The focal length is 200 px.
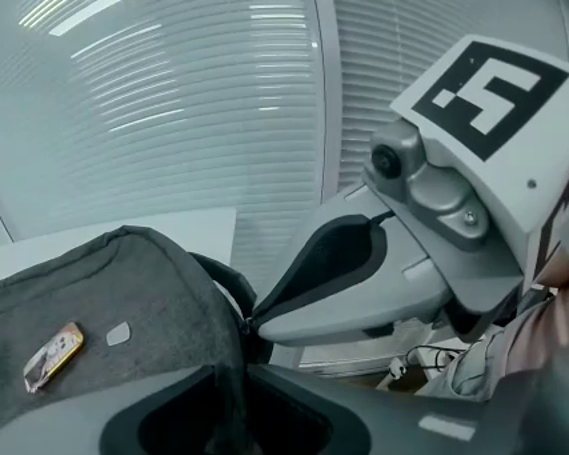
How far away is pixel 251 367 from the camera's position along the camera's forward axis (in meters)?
0.088

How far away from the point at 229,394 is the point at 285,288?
70 mm

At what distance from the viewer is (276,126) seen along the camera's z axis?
0.423 metres

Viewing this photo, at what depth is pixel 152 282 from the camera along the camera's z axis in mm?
153

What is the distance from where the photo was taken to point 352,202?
0.425ft

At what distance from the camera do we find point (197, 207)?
1.531ft

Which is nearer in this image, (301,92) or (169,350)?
(169,350)

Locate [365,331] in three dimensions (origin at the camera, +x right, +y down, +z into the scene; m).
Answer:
(0.042, 0.048, 0.090)

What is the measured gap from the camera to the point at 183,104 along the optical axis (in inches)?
14.41

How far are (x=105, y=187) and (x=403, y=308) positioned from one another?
603 mm

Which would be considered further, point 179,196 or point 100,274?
point 179,196

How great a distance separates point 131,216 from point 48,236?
0.999 feet

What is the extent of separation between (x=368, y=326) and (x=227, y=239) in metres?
0.280

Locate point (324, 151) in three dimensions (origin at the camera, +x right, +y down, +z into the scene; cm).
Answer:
(8.9, -16.4, 44.7)

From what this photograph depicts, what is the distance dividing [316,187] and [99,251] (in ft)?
1.473

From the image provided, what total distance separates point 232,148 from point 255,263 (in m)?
0.311

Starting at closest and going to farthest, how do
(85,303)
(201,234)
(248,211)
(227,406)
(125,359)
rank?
(227,406) → (125,359) → (85,303) → (201,234) → (248,211)

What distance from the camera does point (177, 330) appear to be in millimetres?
123

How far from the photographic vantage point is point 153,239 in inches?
7.07

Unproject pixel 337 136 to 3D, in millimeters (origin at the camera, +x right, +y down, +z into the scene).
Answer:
(115, -189, 428)

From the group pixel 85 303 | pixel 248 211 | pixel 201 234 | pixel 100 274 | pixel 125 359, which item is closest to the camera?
pixel 125 359

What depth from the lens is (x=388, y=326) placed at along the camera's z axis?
0.090 meters
